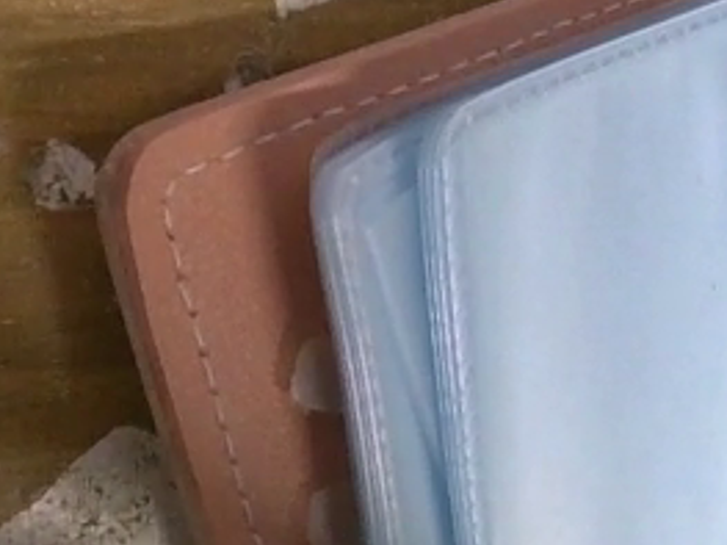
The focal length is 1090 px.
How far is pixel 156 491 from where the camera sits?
0.085 metres

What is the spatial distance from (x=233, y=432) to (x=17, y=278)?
20 millimetres

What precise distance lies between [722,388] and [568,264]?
0.027 metres

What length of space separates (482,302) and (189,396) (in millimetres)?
23

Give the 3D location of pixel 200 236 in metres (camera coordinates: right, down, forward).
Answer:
(-0.012, -0.002, 0.077)

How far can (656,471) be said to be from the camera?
101 millimetres

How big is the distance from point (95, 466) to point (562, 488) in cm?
4.0

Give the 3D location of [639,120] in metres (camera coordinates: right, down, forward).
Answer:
(0.022, -0.012, 0.088)

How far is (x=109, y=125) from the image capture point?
7.6 centimetres

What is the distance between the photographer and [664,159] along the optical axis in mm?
91

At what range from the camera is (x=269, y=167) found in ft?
0.258

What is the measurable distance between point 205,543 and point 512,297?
31 mm

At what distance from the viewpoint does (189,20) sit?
7.8 centimetres

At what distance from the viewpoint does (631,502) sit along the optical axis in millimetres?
100

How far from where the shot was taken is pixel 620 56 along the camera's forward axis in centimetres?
8.6

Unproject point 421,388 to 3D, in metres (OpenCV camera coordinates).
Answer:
(0.004, 0.009, 0.083)

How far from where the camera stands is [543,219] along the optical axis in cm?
8.4
